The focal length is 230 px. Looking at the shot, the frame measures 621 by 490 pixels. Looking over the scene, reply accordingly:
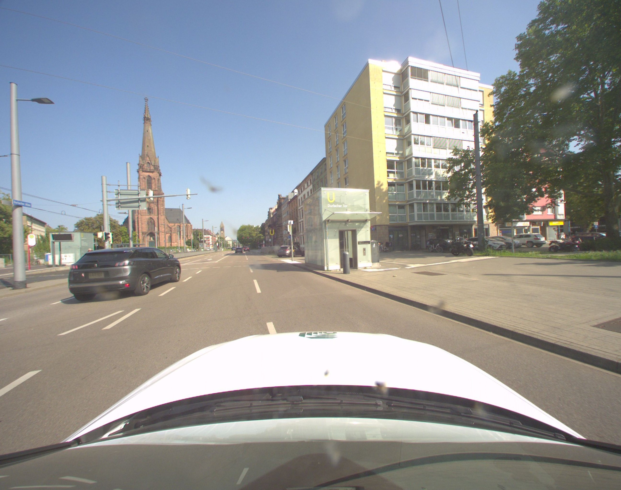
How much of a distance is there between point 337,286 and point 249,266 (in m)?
10.6

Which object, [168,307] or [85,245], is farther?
[85,245]

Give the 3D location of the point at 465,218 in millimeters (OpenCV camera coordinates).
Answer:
(19350, -3203, 29925)

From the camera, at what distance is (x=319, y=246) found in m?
12.5

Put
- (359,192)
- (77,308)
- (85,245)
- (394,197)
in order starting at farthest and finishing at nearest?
(85,245) → (394,197) → (359,192) → (77,308)

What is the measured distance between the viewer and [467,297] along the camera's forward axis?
19.4ft

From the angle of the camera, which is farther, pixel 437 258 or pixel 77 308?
pixel 437 258

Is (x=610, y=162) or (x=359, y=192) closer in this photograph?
(x=359, y=192)

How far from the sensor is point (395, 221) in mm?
28596

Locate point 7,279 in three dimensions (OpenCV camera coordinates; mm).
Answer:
(-23855, 2755, 18031)

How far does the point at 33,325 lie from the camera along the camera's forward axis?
5.27 metres

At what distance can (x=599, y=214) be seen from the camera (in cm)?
2237

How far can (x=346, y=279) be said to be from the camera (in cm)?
936

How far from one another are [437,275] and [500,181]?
13523 millimetres

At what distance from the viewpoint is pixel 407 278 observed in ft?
30.6

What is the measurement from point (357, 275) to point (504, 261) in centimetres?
871

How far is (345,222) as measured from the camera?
1238 cm

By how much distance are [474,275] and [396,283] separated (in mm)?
3943

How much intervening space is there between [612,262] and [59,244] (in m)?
44.5

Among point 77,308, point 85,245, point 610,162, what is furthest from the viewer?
point 85,245

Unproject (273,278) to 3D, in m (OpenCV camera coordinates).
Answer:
(-1.96, 1.64, 10.95)

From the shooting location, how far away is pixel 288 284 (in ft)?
30.1

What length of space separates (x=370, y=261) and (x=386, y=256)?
9.73 metres
